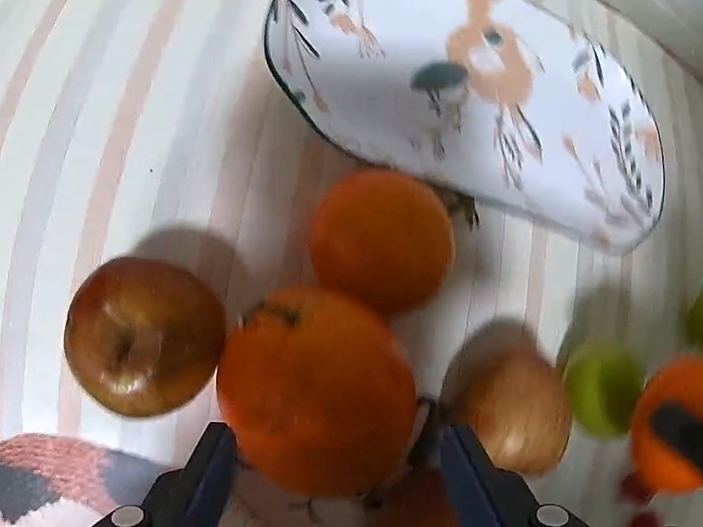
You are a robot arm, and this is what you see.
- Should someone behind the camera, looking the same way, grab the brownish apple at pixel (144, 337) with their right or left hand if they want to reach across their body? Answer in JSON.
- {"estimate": "right"}
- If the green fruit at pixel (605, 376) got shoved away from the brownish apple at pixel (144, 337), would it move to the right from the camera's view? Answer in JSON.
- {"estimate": "yes"}
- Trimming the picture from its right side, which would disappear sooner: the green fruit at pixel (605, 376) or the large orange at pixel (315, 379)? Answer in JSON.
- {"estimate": "the green fruit"}
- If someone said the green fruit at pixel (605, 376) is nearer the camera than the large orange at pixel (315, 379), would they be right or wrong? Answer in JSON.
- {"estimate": "wrong"}
